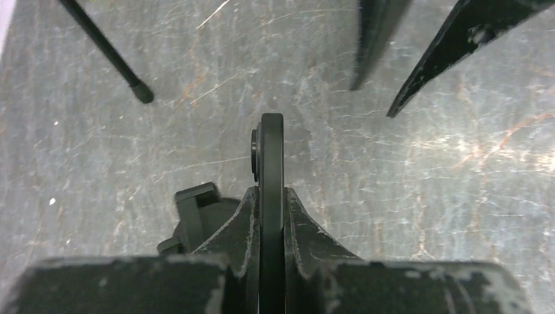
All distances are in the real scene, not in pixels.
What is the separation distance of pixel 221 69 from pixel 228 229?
0.294m

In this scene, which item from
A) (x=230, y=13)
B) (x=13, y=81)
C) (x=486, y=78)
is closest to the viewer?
(x=486, y=78)

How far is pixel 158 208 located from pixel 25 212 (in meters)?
0.190

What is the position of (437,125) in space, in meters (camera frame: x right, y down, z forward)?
(0.150, -0.030, 0.299)

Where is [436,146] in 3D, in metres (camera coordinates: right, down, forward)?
(0.147, -0.010, 0.297)

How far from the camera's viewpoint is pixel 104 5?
1.350 feet

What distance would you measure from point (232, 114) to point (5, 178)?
321 millimetres

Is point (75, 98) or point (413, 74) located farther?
point (75, 98)

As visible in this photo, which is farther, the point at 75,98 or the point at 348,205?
the point at 75,98

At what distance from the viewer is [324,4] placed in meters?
0.339

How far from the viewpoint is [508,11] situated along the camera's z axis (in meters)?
0.097

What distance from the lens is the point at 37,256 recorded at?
0.395 meters

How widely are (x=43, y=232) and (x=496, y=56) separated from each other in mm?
532

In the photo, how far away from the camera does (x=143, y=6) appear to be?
0.396 m

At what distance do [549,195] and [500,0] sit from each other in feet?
0.836

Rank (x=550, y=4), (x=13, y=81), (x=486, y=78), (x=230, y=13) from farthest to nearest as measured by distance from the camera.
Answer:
(x=13, y=81)
(x=230, y=13)
(x=486, y=78)
(x=550, y=4)

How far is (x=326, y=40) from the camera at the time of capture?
1.096ft

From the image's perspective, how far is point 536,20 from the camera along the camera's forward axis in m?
0.288

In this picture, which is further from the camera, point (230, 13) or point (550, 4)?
point (230, 13)

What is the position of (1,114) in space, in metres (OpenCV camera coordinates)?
(-0.371, -0.058, 0.435)

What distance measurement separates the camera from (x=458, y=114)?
296mm

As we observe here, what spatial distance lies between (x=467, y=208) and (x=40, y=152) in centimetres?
49.0

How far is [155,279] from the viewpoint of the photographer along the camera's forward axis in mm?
33
